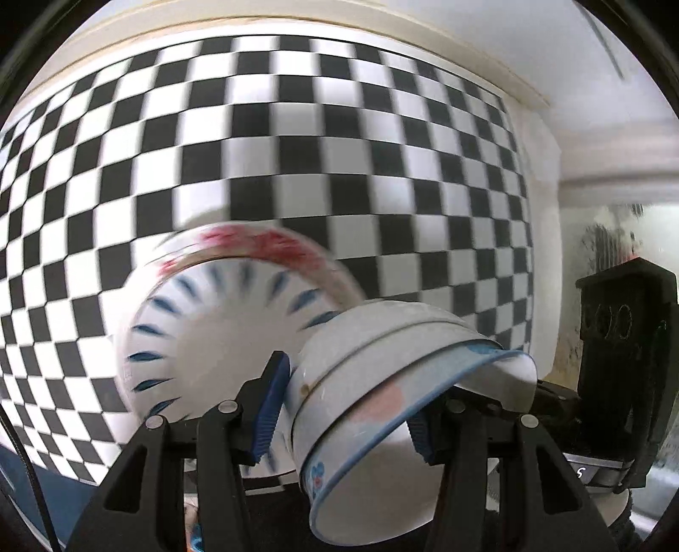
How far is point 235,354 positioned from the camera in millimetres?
186

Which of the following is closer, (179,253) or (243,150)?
(179,253)

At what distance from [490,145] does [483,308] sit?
0.233 meters

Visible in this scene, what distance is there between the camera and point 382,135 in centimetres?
23.1

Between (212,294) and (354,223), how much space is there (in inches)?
5.34

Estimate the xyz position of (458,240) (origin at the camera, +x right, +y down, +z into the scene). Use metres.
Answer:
(0.134, -0.055, 0.273)

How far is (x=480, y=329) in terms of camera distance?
0.981 feet

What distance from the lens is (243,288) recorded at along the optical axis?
0.580ft

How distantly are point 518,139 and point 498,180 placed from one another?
0.130 m

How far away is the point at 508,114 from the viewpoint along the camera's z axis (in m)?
0.304

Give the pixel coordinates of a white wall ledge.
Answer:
[531, 85]

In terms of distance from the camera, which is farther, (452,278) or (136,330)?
(452,278)

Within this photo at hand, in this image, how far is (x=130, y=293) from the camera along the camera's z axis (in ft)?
0.433

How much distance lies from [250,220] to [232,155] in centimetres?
6.2

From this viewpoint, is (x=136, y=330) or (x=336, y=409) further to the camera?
(x=136, y=330)

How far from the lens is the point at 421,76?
0.242m

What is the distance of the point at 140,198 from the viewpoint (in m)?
0.163

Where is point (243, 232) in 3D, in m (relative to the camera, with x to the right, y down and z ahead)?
(-0.064, -0.037, 0.161)
